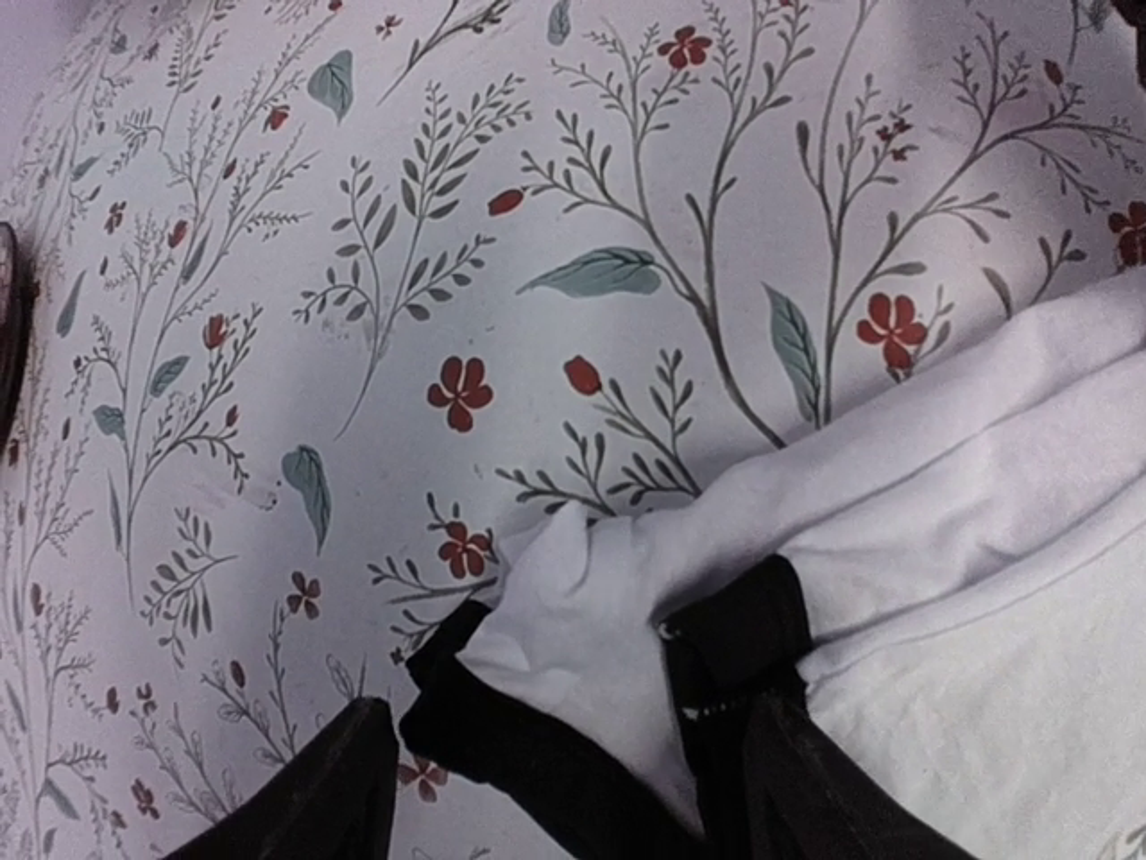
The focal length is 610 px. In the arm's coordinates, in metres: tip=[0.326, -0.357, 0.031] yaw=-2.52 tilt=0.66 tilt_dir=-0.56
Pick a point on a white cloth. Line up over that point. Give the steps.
White cloth: at (992, 434)
Spot straight below the gripper: (584, 715)
Gap right in the picture ≈ 0.075 m
Gap up in the picture ≈ 0.047 m
Picture right, in the arm's axes = (cos(yaw), sin(yaw)) = (cos(-2.52), sin(-2.52)) = (-0.813, -0.582)
Picture up, in the arm's axes = (-sin(yaw), cos(yaw)) = (0.582, -0.813)
Move = gap right × picture right + gap up × picture up = 0.075 × (-0.813, -0.582) + 0.047 × (0.582, -0.813) = (-0.034, -0.082) m
Target = tip + move = (0.326, -0.357) + (-0.034, -0.082) = (0.292, -0.439) m
Length of the move = √((-0.034)² + (-0.082)²) = 0.089 m
Already lined up (within 0.02 m)? 0.089 ≥ 0.02, so no
